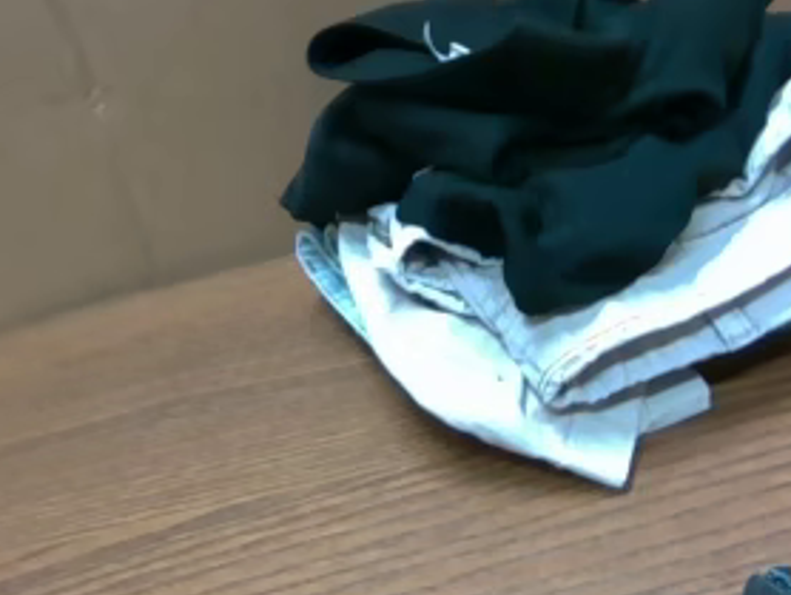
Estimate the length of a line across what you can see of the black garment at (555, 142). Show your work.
Actual size ≈ 20.6 cm
Endpoints: (306, 157), (757, 130)
Apparent size = √((757 − 306)² + (157 − 130)²) = 452 px
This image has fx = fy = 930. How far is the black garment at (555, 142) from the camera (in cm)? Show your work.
Depth = focal length × actual size / apparent size = 930 × 20.6 / 452 = 42.4 cm
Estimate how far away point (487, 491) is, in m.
0.378
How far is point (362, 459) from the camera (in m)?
0.419
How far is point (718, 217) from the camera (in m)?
0.374
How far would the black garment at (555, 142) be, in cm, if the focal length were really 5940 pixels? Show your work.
Depth = focal length × actual size / apparent size = 5940 × 20.6 / 452 = 270.7 cm
